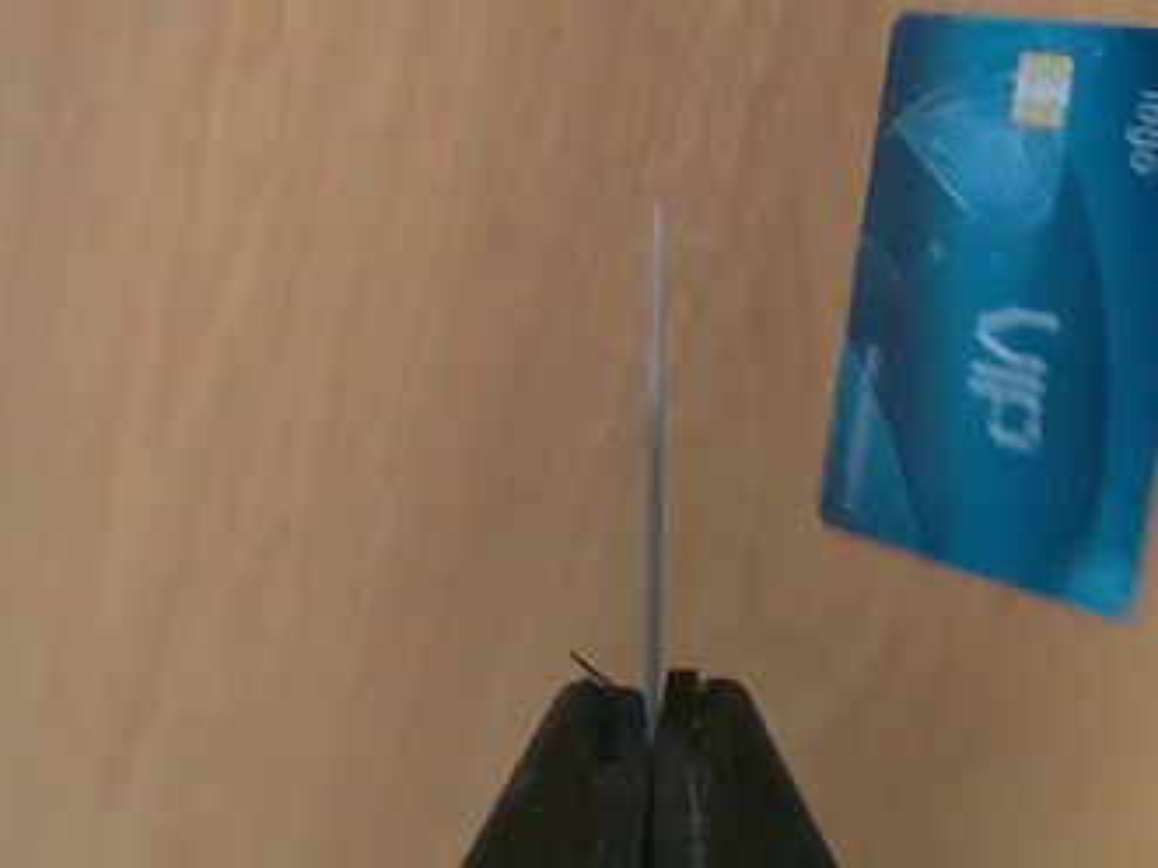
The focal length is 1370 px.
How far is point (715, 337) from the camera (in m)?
0.24
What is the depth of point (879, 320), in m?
0.22
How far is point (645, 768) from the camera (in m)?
0.08
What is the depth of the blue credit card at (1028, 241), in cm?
20.6
